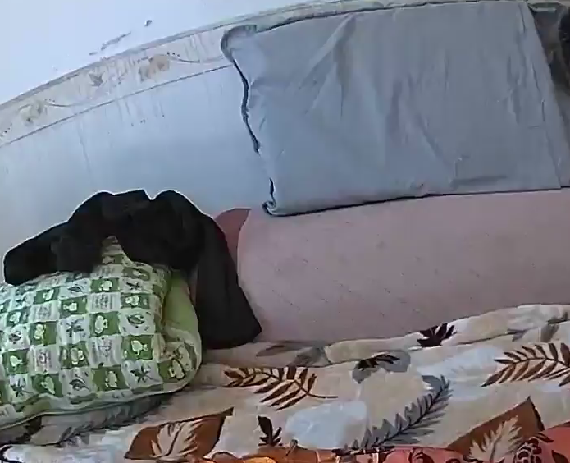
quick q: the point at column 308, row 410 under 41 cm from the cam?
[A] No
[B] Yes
A
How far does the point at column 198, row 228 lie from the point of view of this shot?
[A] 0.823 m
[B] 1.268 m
A
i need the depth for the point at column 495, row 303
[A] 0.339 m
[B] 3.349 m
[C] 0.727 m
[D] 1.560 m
C
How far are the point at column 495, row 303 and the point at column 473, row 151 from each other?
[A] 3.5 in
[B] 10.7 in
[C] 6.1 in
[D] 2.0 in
B
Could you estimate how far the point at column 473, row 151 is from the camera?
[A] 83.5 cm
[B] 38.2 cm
A
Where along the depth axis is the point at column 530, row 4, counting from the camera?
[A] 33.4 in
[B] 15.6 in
A
